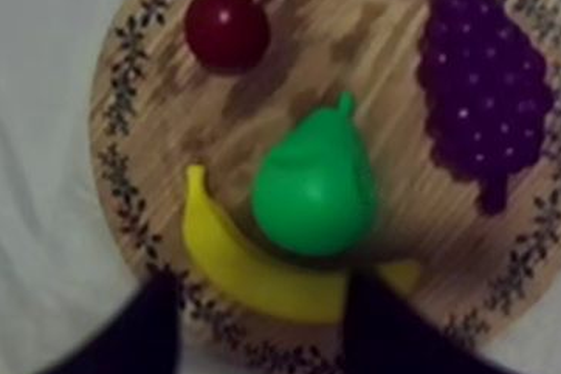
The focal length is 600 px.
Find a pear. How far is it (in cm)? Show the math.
Pixel: (313, 194)
Edge pixels: (297, 128), (328, 254)
Apparent span = sqrt((328 - 297)**2 + (254 - 128)**2) = 130 px
Physical span ~ 7.2 cm
Depth = focal length * physical span / apparent span = 600 * 7.2 / 130 = 33.2 cm
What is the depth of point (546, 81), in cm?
31.8
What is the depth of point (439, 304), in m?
0.35
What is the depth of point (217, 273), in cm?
35.3
